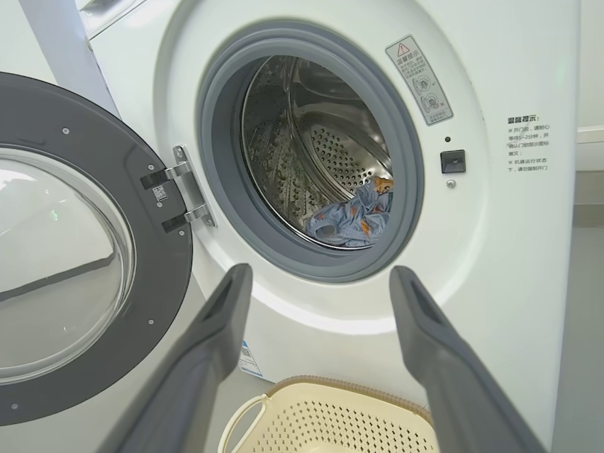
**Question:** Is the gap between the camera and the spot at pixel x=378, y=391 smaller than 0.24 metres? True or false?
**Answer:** False.

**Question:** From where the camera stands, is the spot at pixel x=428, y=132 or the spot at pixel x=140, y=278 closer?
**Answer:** The spot at pixel x=428, y=132.

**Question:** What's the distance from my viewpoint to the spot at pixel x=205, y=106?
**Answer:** 0.470 metres.

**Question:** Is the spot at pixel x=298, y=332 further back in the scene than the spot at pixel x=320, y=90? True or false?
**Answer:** False.

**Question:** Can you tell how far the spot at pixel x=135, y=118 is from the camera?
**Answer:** 0.533 metres.

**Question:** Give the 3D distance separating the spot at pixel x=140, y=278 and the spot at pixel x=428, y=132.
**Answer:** 0.452 metres.

